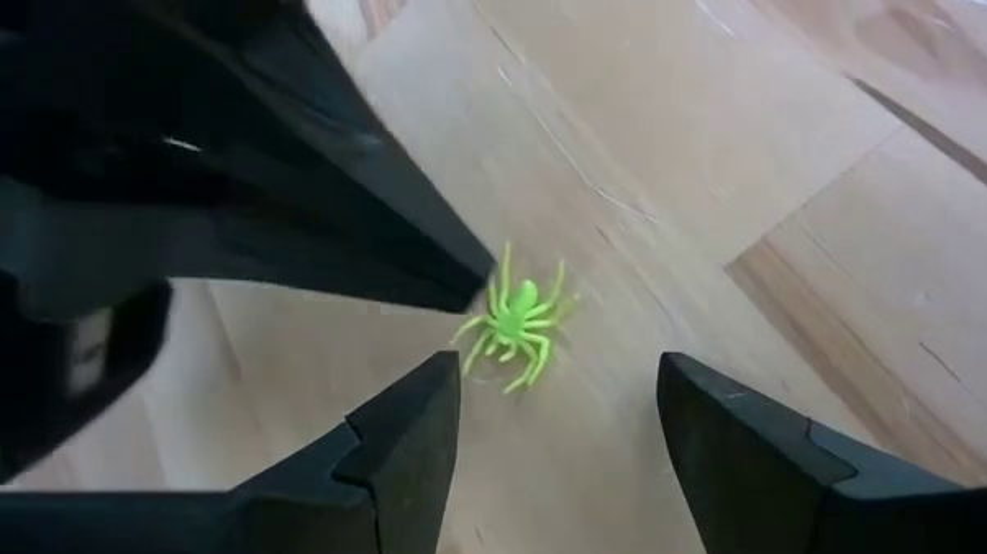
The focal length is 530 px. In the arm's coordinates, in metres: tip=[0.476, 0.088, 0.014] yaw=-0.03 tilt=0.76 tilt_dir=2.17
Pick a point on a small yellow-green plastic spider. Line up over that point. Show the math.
Small yellow-green plastic spider: pixel (518, 317)
Where the gripper would land: (594, 386)
Error right in the image ≈ -0.019 m
Error up in the image ≈ 0.016 m
Image right, in the arm's axes = (cos(yaw), sin(yaw)) = (cos(-0.03), sin(-0.03)) = (1.000, -0.030)
Image up, in the arm's axes = (-sin(yaw), cos(yaw)) = (0.030, 1.000)
Move = error right × image right + error up × image up = -0.019 × (1.000, -0.030) + 0.016 × (0.030, 1.000) = (-0.019, 0.017) m
New position = tip + move = (0.476, 0.088) + (-0.019, 0.017) = (0.457, 0.105) m
Distance to move = √((-0.019)² + 0.017²) = 0.025 m
Lined up to begin with (within 0.02 m)? 0.025 ≥ 0.02, so no
